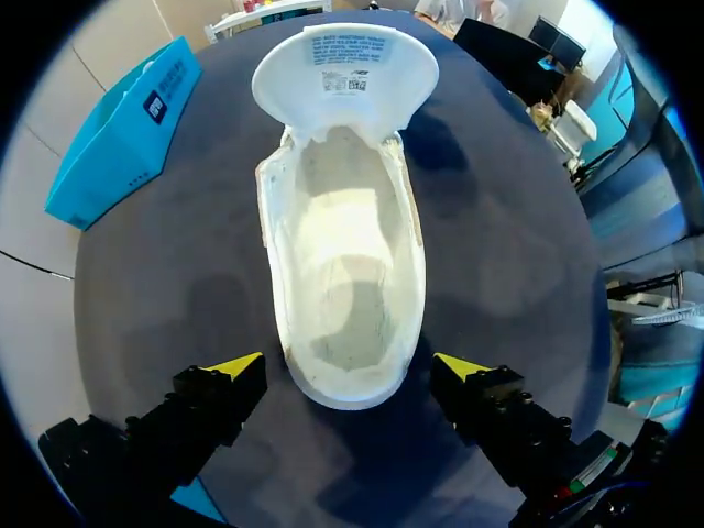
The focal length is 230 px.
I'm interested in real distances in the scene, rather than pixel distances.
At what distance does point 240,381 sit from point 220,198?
22.6 cm

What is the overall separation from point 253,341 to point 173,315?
110 mm

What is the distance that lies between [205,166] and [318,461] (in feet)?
1.214

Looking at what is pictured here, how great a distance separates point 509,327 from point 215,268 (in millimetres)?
310

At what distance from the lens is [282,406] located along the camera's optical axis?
0.183 meters

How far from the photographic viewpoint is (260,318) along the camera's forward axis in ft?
0.660

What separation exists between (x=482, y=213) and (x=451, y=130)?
0.127m

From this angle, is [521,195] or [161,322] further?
[521,195]

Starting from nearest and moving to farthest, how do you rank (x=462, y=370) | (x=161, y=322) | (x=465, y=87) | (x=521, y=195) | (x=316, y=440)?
(x=462, y=370) < (x=316, y=440) < (x=161, y=322) < (x=521, y=195) < (x=465, y=87)

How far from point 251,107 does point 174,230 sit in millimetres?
213

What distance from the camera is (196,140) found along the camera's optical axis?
0.845ft

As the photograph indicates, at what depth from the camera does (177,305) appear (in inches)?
8.05

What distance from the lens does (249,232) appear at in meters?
0.220

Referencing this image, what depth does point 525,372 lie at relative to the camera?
0.593ft

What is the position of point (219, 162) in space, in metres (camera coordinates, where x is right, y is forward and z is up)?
(-0.169, 0.243, 0.138)

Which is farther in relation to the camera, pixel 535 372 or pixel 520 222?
pixel 520 222

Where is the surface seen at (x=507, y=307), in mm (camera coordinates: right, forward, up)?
(162, 197, -39)

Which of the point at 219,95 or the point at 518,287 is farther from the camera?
the point at 219,95

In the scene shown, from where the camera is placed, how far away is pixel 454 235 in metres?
0.214

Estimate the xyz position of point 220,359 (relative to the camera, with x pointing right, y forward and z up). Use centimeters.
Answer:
(-12.8, 19.3, -8.9)

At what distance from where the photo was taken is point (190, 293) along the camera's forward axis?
0.680ft

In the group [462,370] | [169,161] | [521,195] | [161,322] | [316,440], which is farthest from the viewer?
[169,161]

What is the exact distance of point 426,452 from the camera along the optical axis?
168mm
